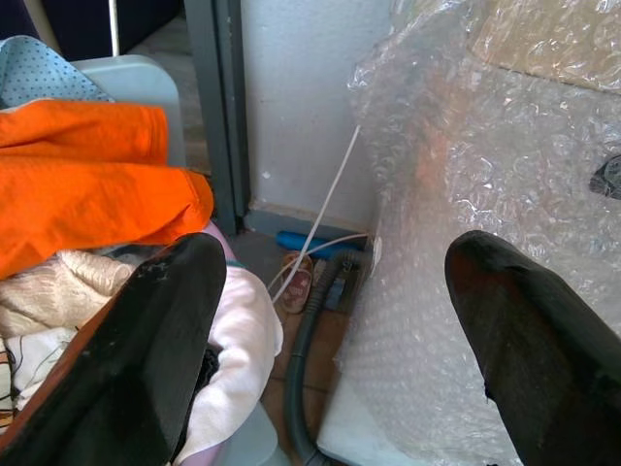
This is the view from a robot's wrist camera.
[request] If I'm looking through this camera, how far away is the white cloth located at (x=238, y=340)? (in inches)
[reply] 9.4 in
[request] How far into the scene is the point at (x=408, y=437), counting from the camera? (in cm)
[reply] 29.6 cm
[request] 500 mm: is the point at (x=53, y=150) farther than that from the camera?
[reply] no
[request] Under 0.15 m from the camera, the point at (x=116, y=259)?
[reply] no
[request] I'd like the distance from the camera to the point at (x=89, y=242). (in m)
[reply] 0.273 m
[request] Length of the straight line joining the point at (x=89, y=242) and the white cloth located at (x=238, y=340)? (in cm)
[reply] 12.9 cm
